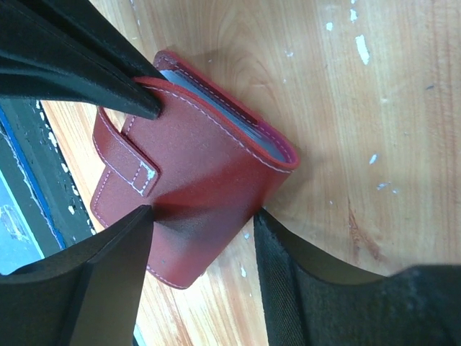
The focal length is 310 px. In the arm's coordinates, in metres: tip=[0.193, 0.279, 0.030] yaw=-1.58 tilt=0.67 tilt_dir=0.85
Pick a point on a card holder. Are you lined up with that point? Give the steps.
Card holder: at (199, 162)
Spot straight below the gripper: (200, 212)
Offset right in the picture ~ 0.006 m
Offset up in the picture ~ 0.031 m
Picture right, in the arm's axes = (cos(yaw), sin(yaw)) = (cos(-1.58), sin(-1.58)) = (-0.009, -1.000)
Picture up, in the arm's axes = (-sin(yaw), cos(yaw)) = (1.000, -0.009)
Move = offset right * picture right + offset up * picture up = 0.006 * (-0.009, -1.000) + 0.031 * (1.000, -0.009) = (0.031, -0.006) m
Goal = tip + move = (0.193, 0.279) + (0.031, -0.006) = (0.224, 0.273) m
Distance to move = sqrt(0.031**2 + (-0.006)**2) = 0.032 m
Lined up (within 0.02 m)? 0.032 >= 0.02, so no
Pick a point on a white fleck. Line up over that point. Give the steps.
White fleck: at (361, 45)
Spot straight below the gripper: (200, 212)
Offset right in the picture ~ 0.055 m
Offset up in the picture ~ 0.077 m
Picture right, in the arm's axes = (cos(yaw), sin(yaw)) = (cos(-1.58), sin(-1.58)) = (-0.009, -1.000)
Picture up, in the arm's axes = (-sin(yaw), cos(yaw)) = (1.000, -0.009)
Move = offset right * picture right + offset up * picture up = 0.055 * (-0.009, -1.000) + 0.077 * (1.000, -0.009) = (0.077, -0.056) m
Goal = tip + move = (0.193, 0.279) + (0.077, -0.056) = (0.270, 0.223) m
Distance to move = sqrt(0.077**2 + (-0.056)**2) = 0.095 m
Lined up before the move (within 0.02 m)? 0.095 >= 0.02, so no
